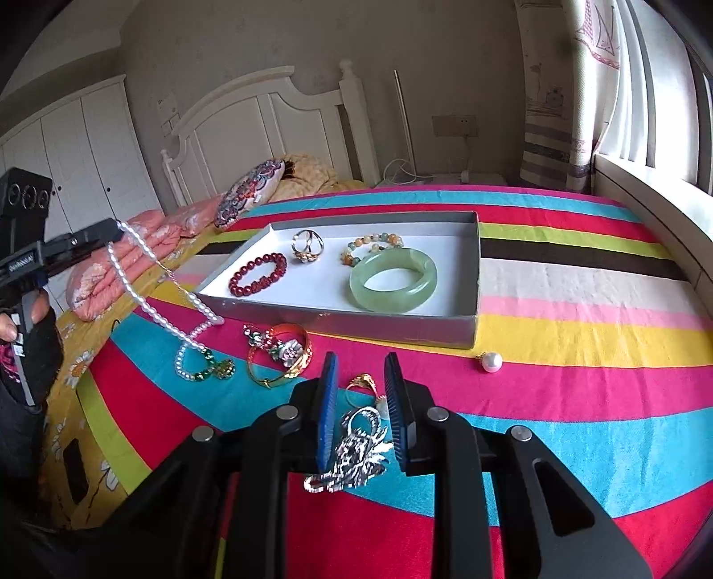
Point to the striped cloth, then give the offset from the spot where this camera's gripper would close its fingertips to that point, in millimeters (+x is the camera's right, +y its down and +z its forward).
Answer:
(579, 285), offset (208, -45, 68)

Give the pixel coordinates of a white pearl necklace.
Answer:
(147, 267)

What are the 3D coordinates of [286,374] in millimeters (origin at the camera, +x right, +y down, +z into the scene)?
(-53, 58, 190)

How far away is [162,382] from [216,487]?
229 millimetres

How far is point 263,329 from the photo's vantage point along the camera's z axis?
9.83 inches

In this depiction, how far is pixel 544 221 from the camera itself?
0.30 metres

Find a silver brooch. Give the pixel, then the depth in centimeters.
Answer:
(357,450), 13.3 centimeters

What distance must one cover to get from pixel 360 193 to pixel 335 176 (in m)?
0.73

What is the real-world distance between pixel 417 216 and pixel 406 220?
15 mm

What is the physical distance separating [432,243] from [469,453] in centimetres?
26.5

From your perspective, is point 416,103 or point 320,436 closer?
point 320,436

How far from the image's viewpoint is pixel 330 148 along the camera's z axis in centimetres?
110.9

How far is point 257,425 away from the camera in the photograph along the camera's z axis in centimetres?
7.2

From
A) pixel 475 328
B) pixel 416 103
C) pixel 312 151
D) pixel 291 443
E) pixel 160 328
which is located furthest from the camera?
pixel 312 151

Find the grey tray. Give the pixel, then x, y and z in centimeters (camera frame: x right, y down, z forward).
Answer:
(383,328), at (1.8, 2.4, 19.4)

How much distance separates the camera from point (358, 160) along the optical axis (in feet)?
3.59

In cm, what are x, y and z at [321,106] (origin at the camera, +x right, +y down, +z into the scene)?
(-16.4, -82.0, 98.2)

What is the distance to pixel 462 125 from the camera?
0.88 meters

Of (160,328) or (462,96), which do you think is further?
(462,96)

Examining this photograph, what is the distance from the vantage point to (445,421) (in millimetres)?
75

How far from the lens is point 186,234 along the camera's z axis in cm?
120.9
